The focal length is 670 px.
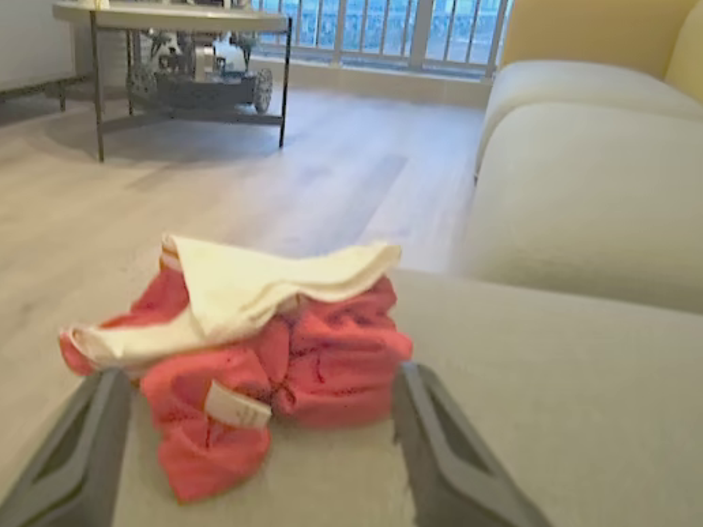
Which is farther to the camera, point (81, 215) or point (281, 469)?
point (81, 215)

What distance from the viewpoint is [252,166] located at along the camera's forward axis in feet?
7.568

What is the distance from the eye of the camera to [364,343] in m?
0.351

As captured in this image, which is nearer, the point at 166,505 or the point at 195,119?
the point at 166,505

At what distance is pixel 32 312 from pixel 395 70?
3340 mm

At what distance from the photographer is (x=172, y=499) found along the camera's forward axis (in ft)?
0.972

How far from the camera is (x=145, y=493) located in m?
0.298

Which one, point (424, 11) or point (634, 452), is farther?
point (424, 11)

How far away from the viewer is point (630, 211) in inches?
33.77

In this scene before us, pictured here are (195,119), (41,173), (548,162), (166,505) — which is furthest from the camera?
(195,119)

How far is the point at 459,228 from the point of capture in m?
1.932

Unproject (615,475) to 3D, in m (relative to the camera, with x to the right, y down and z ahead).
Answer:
(0.130, 0.106, 0.340)

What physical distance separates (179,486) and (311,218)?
1.586 m

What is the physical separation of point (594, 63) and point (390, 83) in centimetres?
155.0

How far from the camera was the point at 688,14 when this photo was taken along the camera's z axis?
271.9 centimetres

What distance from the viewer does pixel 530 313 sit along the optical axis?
1.698ft

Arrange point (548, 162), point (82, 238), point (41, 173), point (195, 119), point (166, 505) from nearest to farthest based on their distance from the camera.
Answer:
point (166, 505)
point (548, 162)
point (82, 238)
point (41, 173)
point (195, 119)

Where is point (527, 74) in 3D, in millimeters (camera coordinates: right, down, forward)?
(569, -616, 2350)

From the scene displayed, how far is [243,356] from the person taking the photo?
32.7cm

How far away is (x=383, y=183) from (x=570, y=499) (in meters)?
1.994

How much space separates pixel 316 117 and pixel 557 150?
2.135m

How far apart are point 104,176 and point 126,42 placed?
114.1 centimetres

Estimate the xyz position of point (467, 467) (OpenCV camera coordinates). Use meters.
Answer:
(0.015, 0.026, 0.084)
